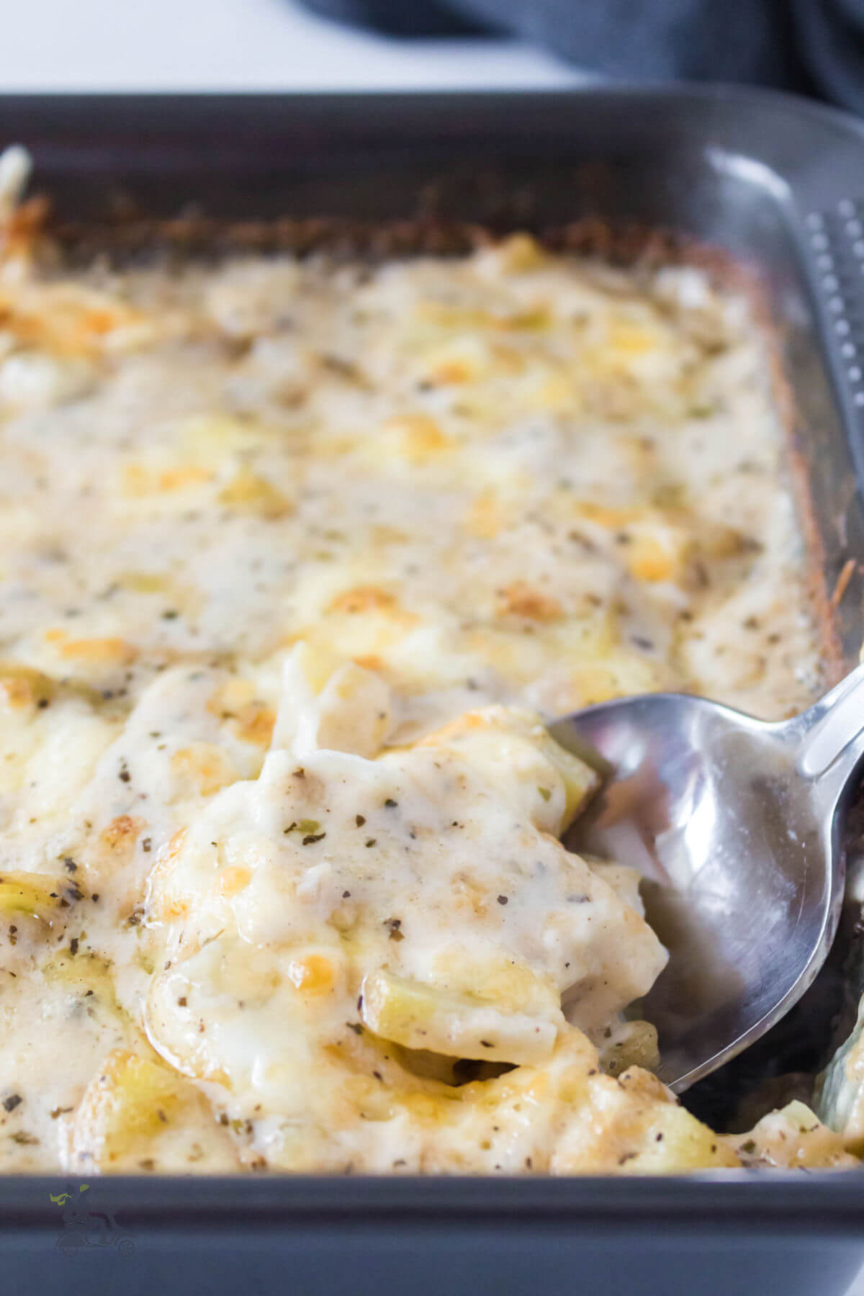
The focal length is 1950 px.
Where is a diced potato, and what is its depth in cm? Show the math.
Location: (452, 1023)
Endpoints: (364, 999), (554, 1046)
Apparent size = sqrt((554 - 364)^2 + (1046 - 999)^2) = 196 px
Real size ≈ 3.0 cm
Distance = focal length * real size / apparent size = 1950 * 3.0 / 196 = 29.8 cm
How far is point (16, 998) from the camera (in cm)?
31.6
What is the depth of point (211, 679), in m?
0.375
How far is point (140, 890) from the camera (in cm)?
33.2
